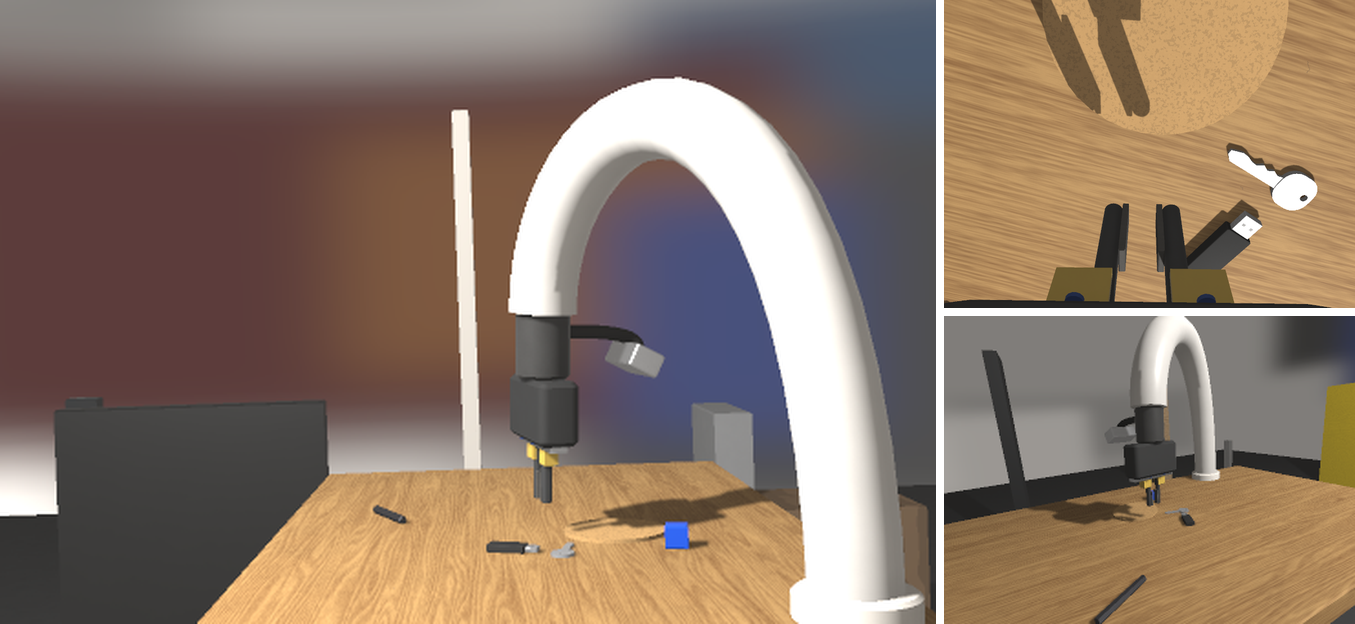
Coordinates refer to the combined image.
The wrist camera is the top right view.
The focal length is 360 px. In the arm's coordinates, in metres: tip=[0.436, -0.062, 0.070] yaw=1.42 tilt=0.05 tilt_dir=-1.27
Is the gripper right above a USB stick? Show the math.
USB stick: pixel (1224, 243)
Spot straight below the gripper: (1146, 169)
Error right in the picture ≈ 0.045 m
Error up in the picture ≈ -0.041 m
Picture right, in the arm's axes = (cos(yaw), sin(yaw)) = (cos(1.42), sin(1.42)) = (0.150, 0.989)
Picture up, in the arm's axes = (-sin(yaw), cos(yaw)) = (-0.989, 0.150)
Move = error right × picture right + error up × picture up = 0.045 × (0.150, 0.989) + (-0.041) × (-0.989, 0.150) = (0.047, 0.038) m
Goal = tip + move = (0.436, -0.062) + (0.047, 0.038) = (0.483, -0.024) m
Length of the move = √(0.047² + 0.038²) = 0.060 m
Lined up (within 0.02 m)? 0.060 ≥ 0.02, so no
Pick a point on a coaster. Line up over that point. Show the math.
Coaster: pixel (1164, 57)
Spot straight below the gripper: (1146, 169)
Error right in the picture ≈ 0.007 m
Error up in the picture ≈ 0.059 m
Picture right, in the arm's axes = (cos(yaw), sin(yaw)) = (cos(1.42), sin(1.42)) = (0.150, 0.989)
Picture up, in the arm's axes = (-sin(yaw), cos(yaw)) = (-0.989, 0.150)
Move = error right × picture right + error up × picture up = 0.007 × (0.150, 0.989) + 0.059 × (-0.989, 0.150) = (-0.057, 0.016) m
Goal = tip + move = (0.436, -0.062) + (-0.057, 0.016) = (0.379, -0.046) m
Length of the move = √((-0.057)² + 0.016²) = 0.059 m
Lined up before the move (within 0.02 m)? 0.059 ≥ 0.02, so no
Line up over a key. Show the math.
Key: pixel (1280, 185)
Spot straight below the gripper: (1146, 169)
Error right in the picture ≈ 0.069 m
Error up in the picture ≈ -0.004 m
Picture right, in the arm's axes = (cos(yaw), sin(yaw)) = (cos(1.42), sin(1.42)) = (0.150, 0.989)
Picture up, in the arm's axes = (-sin(yaw), cos(yaw)) = (-0.989, 0.150)
Move = error right × picture right + error up × picture up = 0.069 × (0.150, 0.989) + (-0.004) × (-0.989, 0.150) = (0.014, 0.068) m
Goal = tip + move = (0.436, -0.062) + (0.014, 0.068) = (0.450, 0.006) m
Length of the move = √(0.014² + 0.068²) = 0.069 m
Lined up before the move (within 0.02 m)? 0.069 ≥ 0.02, so no
